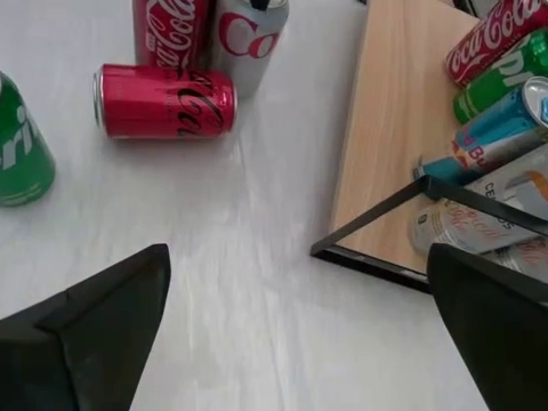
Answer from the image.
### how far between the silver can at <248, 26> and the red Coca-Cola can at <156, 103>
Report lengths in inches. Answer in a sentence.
distance from the silver can at <248, 26> to the red Coca-Cola can at <156, 103> is roughly 4.0 in

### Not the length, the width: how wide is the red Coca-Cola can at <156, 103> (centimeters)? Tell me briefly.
The red Coca-Cola can at <156, 103> is roughly 6.1 cm across.

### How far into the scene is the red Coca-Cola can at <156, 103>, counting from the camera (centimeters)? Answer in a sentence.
In this image, the depth of the red Coca-Cola can at <156, 103> is roughly 32.0 cm.

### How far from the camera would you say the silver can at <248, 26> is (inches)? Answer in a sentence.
In camera coordinates, the silver can at <248, 26> has a depth of 12.6 in.

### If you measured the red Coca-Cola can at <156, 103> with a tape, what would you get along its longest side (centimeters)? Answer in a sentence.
The real-world length of the red Coca-Cola can at <156, 103> comes to approximately 12.0 cm.

